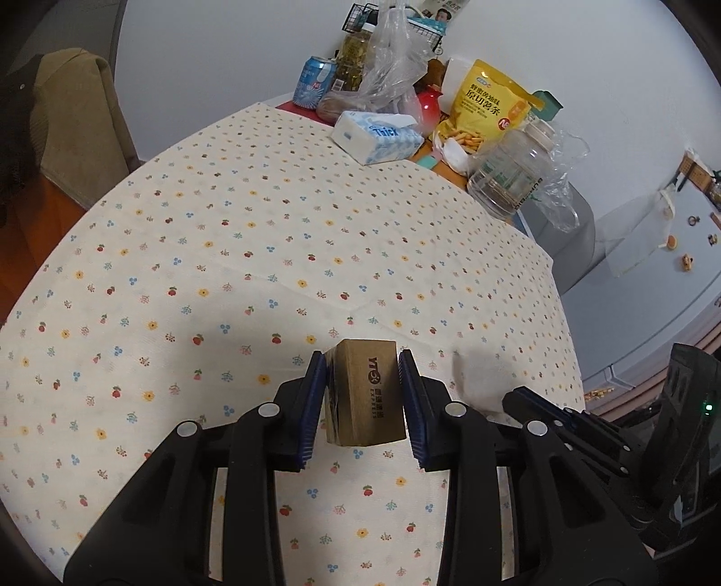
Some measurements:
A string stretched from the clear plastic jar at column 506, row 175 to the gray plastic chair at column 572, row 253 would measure six hundred fifty-five millimetres.
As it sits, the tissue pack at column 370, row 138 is seventy-four millimetres tall.
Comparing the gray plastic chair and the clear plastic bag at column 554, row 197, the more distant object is the gray plastic chair.
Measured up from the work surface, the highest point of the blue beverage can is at one hundred five millimetres.
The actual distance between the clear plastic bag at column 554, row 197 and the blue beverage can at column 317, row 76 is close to five hundred fifty-two millimetres.
